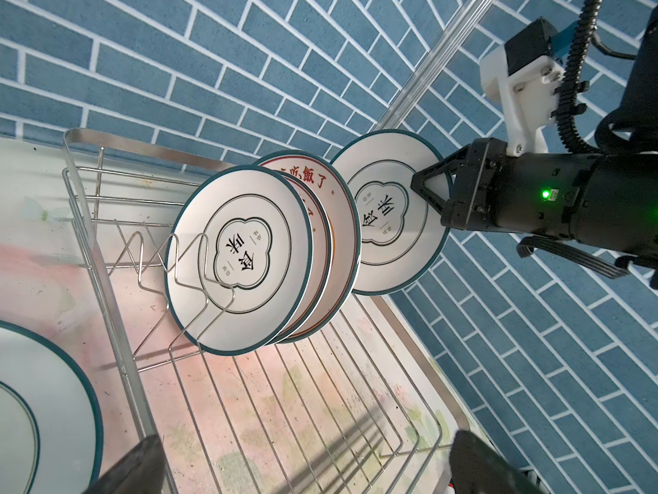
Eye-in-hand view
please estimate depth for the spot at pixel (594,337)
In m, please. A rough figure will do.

0.54

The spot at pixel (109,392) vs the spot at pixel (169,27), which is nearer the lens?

spot at pixel (109,392)

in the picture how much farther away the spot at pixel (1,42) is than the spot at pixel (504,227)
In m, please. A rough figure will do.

0.07

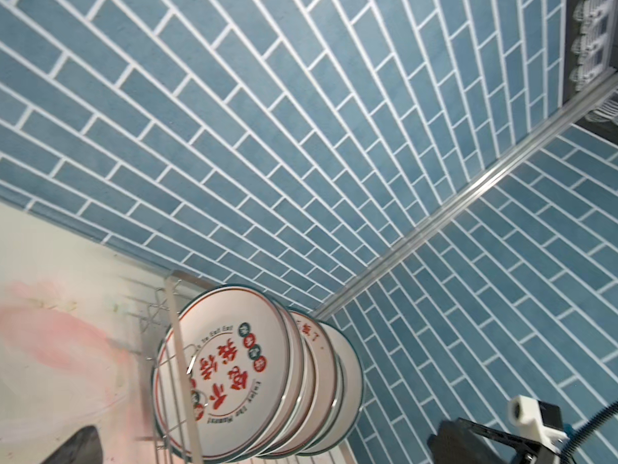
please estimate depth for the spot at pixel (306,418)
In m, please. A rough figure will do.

0.44

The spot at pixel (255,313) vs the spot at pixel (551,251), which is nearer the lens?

spot at pixel (255,313)

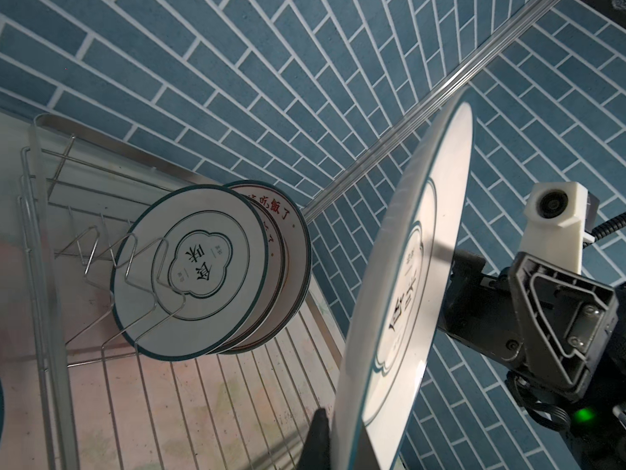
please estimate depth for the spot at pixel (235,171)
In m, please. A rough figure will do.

0.65

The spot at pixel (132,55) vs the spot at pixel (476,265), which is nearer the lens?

spot at pixel (476,265)

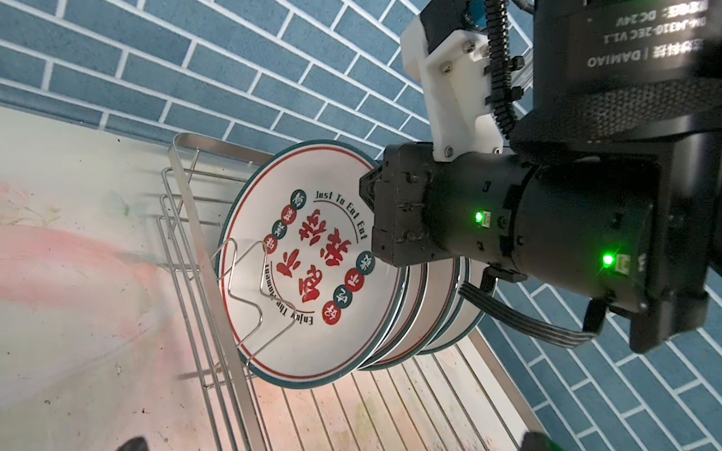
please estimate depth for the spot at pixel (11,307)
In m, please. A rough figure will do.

0.26

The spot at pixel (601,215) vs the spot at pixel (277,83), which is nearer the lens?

spot at pixel (601,215)

